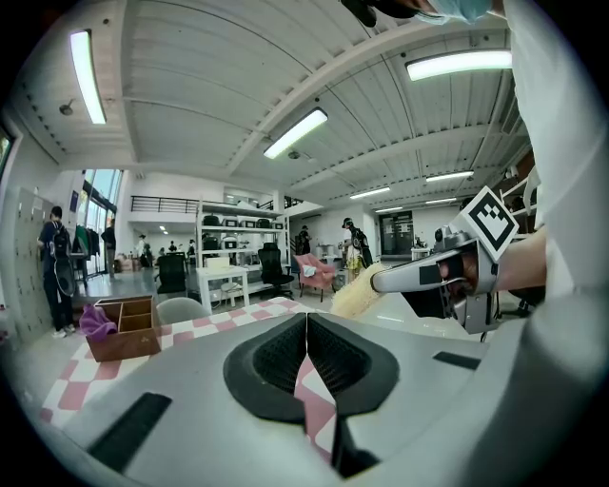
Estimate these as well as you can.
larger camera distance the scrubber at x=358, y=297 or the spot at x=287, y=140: spot at x=287, y=140
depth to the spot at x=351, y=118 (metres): 1.70
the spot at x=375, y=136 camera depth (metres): 2.06
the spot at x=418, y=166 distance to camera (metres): 2.80
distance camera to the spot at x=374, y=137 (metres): 2.08
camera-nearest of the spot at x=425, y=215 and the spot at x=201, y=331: spot at x=201, y=331
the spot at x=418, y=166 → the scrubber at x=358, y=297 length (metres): 4.29
